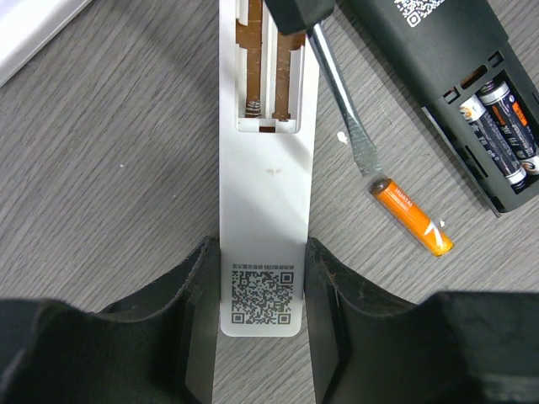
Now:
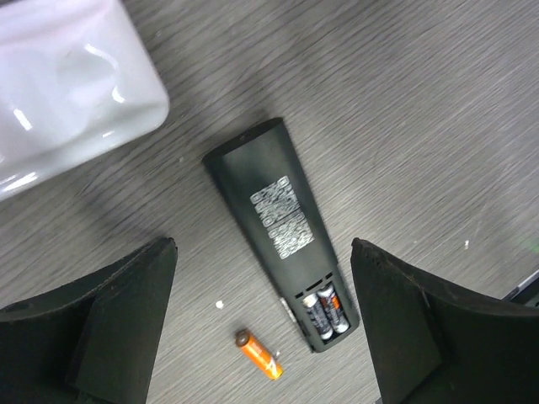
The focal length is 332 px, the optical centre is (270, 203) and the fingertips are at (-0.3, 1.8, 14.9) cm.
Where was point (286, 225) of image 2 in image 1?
out of view
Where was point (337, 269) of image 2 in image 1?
[509, 50]
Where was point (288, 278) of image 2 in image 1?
[428, 62]
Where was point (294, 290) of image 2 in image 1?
[441, 86]
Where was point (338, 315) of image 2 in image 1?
[530, 138]
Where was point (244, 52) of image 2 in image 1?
out of view
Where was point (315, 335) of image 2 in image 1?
[496, 175]
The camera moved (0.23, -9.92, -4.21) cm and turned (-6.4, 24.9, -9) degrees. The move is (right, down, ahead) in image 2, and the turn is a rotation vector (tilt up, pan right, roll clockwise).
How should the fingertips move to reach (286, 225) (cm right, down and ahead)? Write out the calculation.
In image 1: out of view, so can't triangulate
Estimated depth ≈ 16.0 cm
Right of the camera = (x − centre x) × depth ÷ focal length = (286 − 270) × 16.0 ÷ 332 = 0.8 cm
Down from the camera = (y − centre y) × depth ÷ focal length = (225 − 203) × 16.0 ÷ 332 = 1.1 cm
Offset = (right, down, depth) − fingertips = (0.8, 1.1, 16.0) − (-0.3, 1.8, 14.9) = (1.1, -0.7, 1.1) cm
Between the fingers? maybe
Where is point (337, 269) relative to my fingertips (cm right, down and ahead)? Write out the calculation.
In image 1: (509, 50)
Lens distortion: small
Corrected for the turn = (509, 50) rotated by (6.4, -24.9, 9) degrees = (359, 61)
Parallax in y = 61 − 269 = -208 px
Pixels from centre = 61 − 203 = -142 px
Depth = (focal length × move down − pixels from centre × move ahead) ÷ parallax = (332 × (-9.92) − (-142) × (-4.21)) ÷ (-208) = (-3293.44 − 597.82) ÷ (-208) = -3891.26 ÷ (-208) = 18.7 cm
Right of the camera = (x − centre x) × depth ÷ focal length = (337 − 270) × 18.7 ÷ 332 = 3.8 cm
Down from the camera = (y − centre y) × depth ÷ focal length = (269 − 203) × 18.7 ÷ 332 = 3.7 cm
Offset = (right, down, depth) − fingertips = (3.8, 3.7, 18.7) − (-0.3, 1.8, 14.9) = (4.1, 1.9, 3.8) cm
Between the fingers? no
